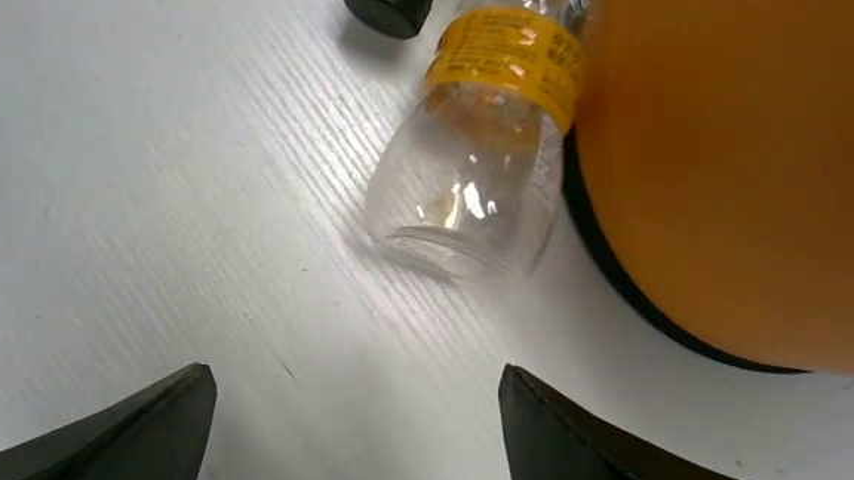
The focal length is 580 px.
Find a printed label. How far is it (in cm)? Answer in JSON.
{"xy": [519, 51], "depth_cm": 19.2}
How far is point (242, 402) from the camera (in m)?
0.238
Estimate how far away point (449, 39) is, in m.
0.205
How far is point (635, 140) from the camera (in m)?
0.201
